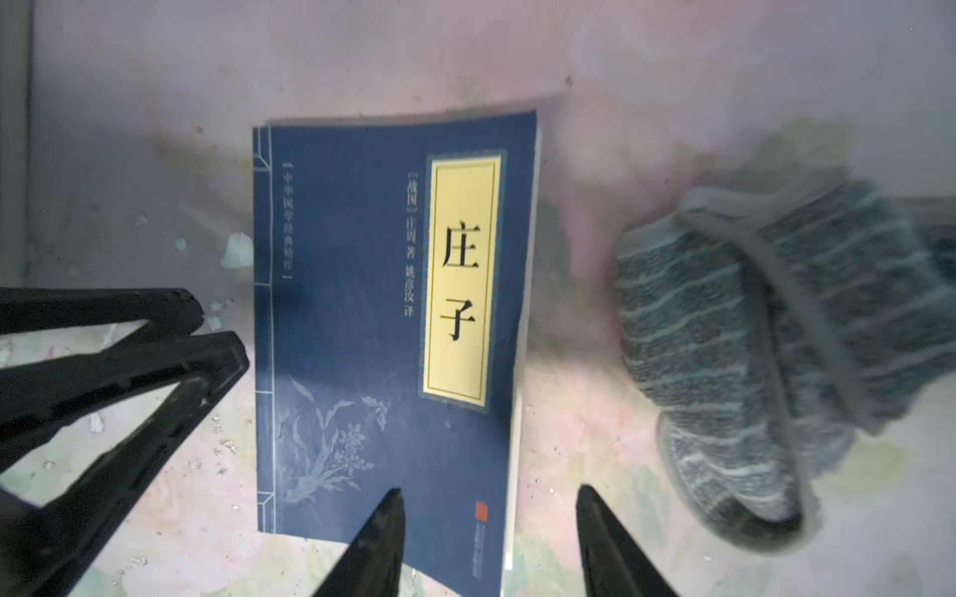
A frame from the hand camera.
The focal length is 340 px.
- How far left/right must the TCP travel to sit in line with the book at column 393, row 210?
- Left 4.1 centimeters.
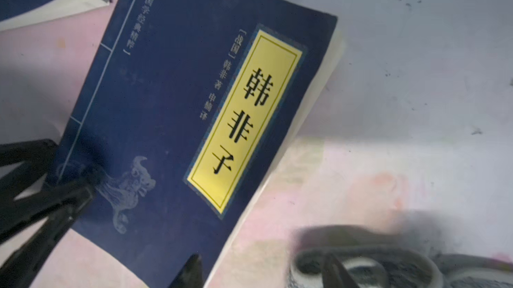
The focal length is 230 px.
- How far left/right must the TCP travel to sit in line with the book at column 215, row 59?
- Left 2.9 centimeters.
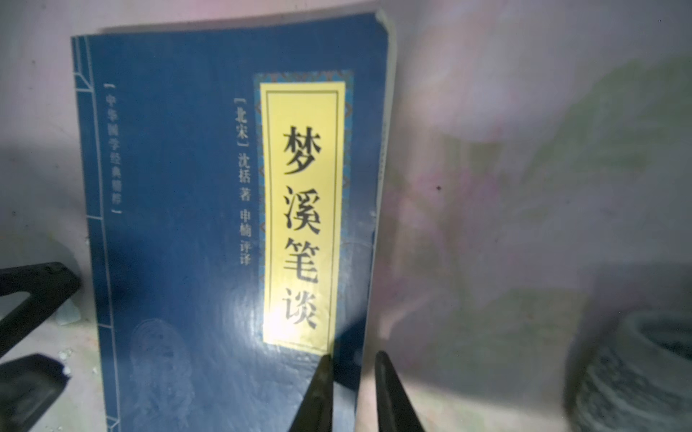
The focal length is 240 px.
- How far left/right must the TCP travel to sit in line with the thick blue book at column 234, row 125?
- Left 4.4 centimeters.
